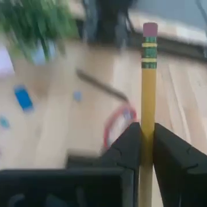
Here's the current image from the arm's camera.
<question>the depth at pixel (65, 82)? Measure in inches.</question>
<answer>17.6 inches</answer>
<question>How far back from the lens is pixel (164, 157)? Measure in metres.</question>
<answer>0.077 metres</answer>
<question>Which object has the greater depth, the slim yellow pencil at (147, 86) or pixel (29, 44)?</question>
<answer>Pixel (29, 44)</answer>
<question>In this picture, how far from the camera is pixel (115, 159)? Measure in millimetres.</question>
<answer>64 millimetres</answer>
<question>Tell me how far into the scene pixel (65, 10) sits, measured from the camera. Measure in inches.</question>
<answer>15.1 inches</answer>
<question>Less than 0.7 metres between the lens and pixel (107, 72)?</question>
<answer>Yes</answer>
